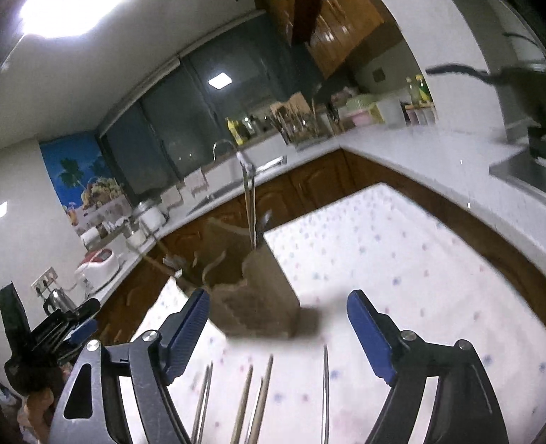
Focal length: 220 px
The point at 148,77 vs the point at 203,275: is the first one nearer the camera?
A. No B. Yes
A.
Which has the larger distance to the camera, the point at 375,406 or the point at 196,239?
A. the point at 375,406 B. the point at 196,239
B.
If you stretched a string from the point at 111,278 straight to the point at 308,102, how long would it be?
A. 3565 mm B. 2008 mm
B.
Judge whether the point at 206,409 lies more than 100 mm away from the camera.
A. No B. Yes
B.
